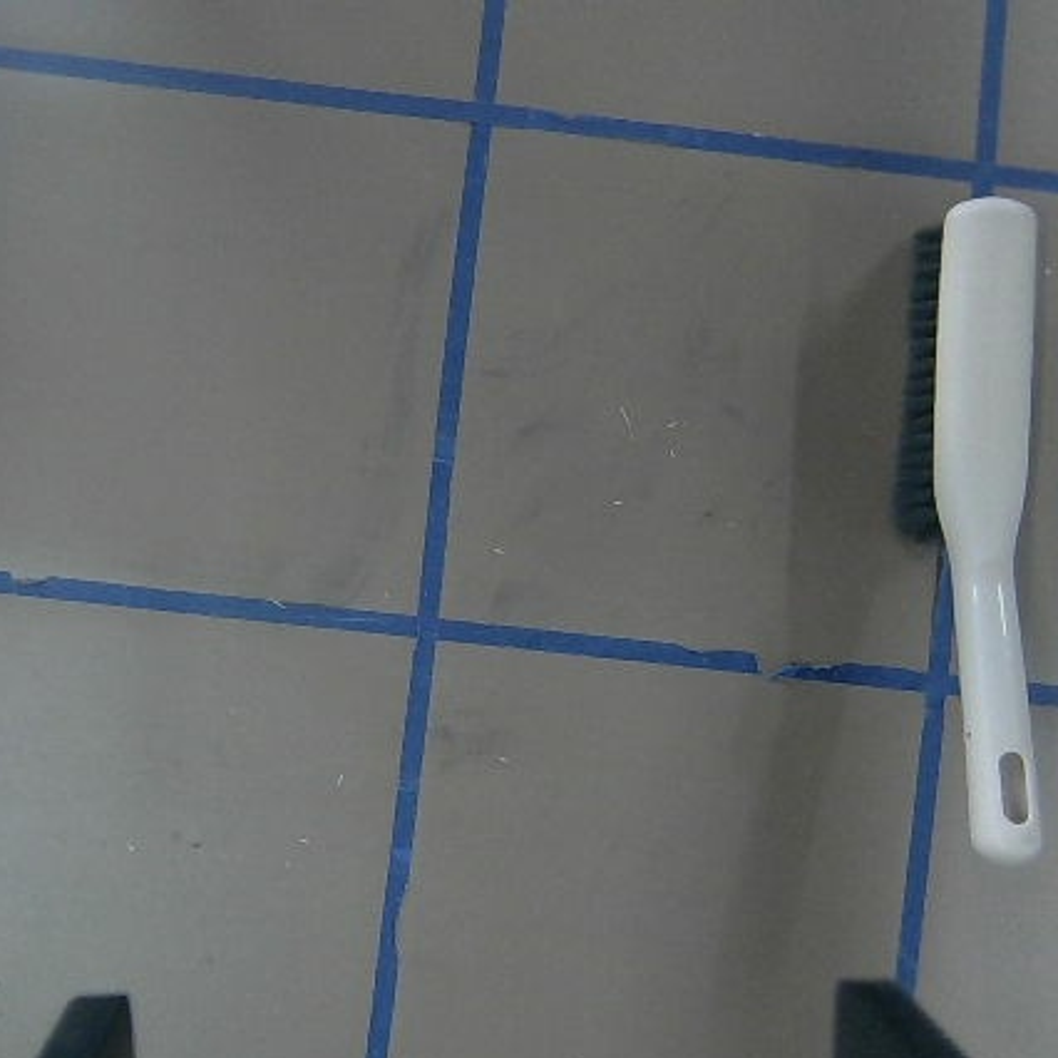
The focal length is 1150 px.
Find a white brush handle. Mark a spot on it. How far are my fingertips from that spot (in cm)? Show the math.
Where the fingertips would meet: pixel (475, 1015), depth: about 16.0 cm
White brush handle: pixel (989, 234), depth: about 48.7 cm
Ahead = object depth - fingertip depth = 48.7 - 16.0 = 32.7 cm
Right of the fingertips: about 24.2 cm
Down from the fingertips: about -21.2 cm
Distance = sqrt(ahead^2 + right^2 + down^2) = sqrt(32.7^2 + 24.2^2 + (-21.2)^2) = 45.9 cm
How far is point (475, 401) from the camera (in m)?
0.53
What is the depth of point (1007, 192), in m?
0.53
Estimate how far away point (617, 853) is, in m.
0.53
